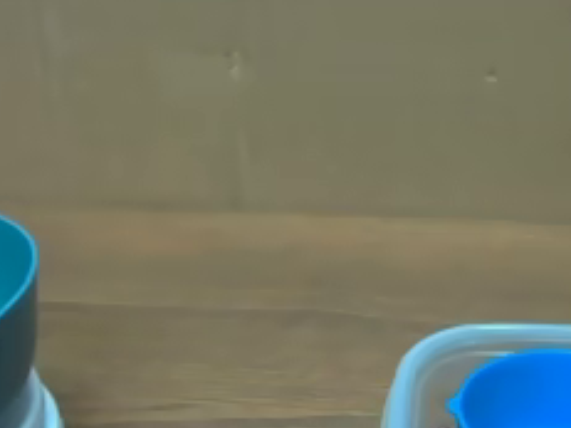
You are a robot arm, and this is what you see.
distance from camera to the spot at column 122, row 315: 50.9 cm
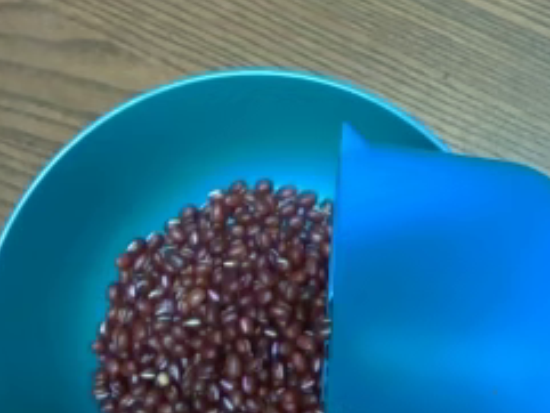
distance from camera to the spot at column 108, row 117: 23.8 cm
